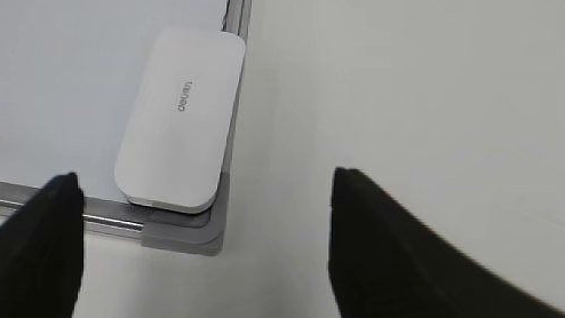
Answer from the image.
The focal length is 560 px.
Operator: What is the forward (approach-axis) distance from the jaw tips to the eraser @ (181,119)? (in centimetres)
Robot: approx. 20 cm
Operator: side-to-side offset of the eraser @ (181,119) from fingertips
(in centimetres)
Robot: left: 1 cm
